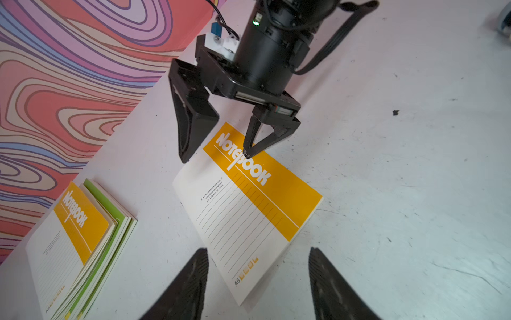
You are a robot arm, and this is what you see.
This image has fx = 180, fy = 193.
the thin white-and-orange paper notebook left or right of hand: left
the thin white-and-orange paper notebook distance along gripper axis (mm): 113
